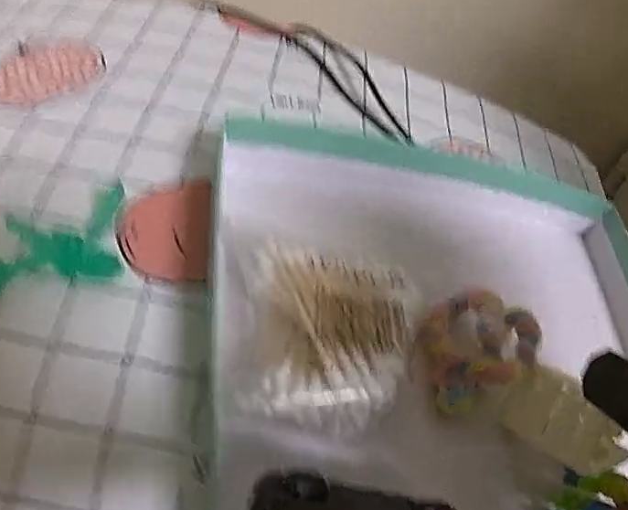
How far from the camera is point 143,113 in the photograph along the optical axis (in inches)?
11.00

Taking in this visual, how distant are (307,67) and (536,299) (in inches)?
7.84

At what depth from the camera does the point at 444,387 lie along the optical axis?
21.1 centimetres

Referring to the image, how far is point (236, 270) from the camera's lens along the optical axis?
0.684 ft

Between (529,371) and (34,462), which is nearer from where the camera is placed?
(34,462)

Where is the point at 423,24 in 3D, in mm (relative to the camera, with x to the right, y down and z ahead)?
(85, -196, 433)

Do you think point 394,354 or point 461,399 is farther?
point 461,399

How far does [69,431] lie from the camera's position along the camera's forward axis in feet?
0.563

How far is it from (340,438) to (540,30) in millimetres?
386

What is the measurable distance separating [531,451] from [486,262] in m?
0.100

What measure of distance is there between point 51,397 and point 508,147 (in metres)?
0.318

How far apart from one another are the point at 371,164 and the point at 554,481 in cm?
17.2

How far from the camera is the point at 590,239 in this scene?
0.316 meters

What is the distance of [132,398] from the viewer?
0.186m

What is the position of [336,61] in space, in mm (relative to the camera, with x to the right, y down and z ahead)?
(13, -131, 361)

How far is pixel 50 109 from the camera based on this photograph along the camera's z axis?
265mm

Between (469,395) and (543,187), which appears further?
(543,187)

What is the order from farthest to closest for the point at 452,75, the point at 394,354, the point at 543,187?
the point at 452,75, the point at 543,187, the point at 394,354

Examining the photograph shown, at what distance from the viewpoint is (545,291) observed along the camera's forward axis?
0.280 meters

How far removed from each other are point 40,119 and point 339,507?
0.234 meters

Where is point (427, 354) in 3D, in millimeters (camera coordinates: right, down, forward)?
(46, 40, 223)

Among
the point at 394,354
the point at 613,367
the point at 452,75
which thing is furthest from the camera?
the point at 452,75

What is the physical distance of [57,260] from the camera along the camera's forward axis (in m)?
0.210
